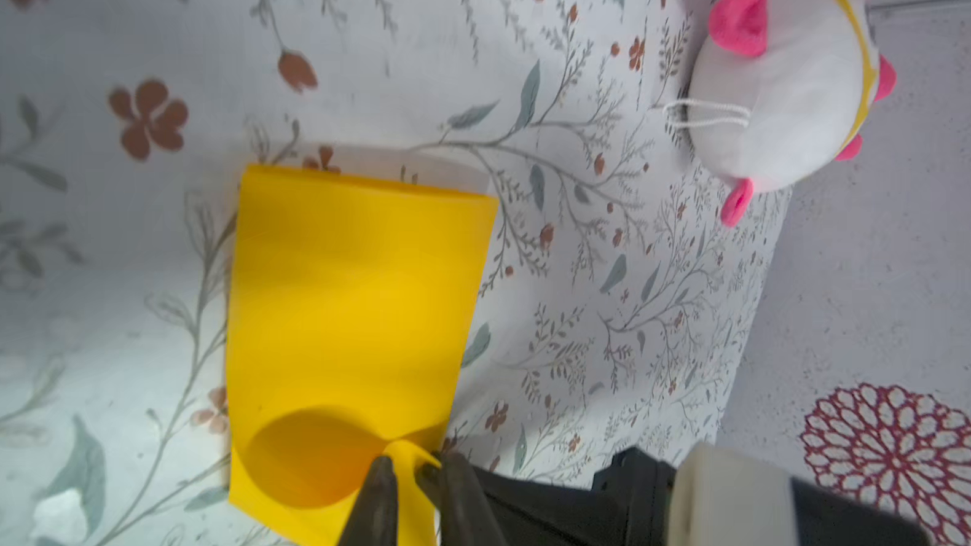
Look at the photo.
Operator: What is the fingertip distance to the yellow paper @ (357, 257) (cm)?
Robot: ~6.3 centimetres
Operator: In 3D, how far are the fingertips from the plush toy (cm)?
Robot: ~26.4 centimetres
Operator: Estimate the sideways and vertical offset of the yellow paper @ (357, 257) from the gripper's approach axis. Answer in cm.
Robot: left by 2.0 centimetres, then up by 2.5 centimetres
